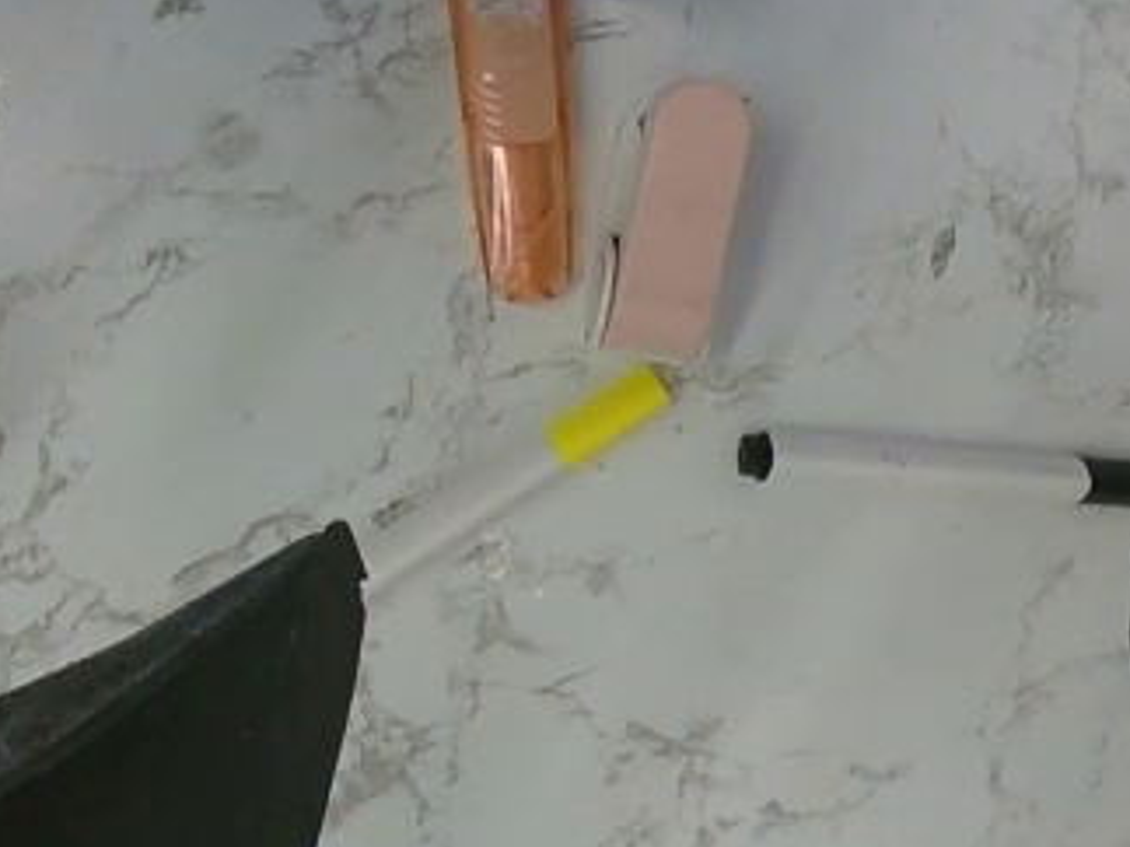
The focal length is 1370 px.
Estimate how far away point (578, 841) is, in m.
0.341
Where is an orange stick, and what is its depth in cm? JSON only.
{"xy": [519, 113], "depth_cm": 31.3}
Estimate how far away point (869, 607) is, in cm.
35.5
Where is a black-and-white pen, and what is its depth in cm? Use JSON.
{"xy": [960, 467], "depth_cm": 35.0}
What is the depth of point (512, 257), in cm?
31.7
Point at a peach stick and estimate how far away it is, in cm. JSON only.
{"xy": [683, 215], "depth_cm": 30.0}
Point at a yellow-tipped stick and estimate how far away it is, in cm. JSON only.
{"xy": [592, 421], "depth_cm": 32.5}
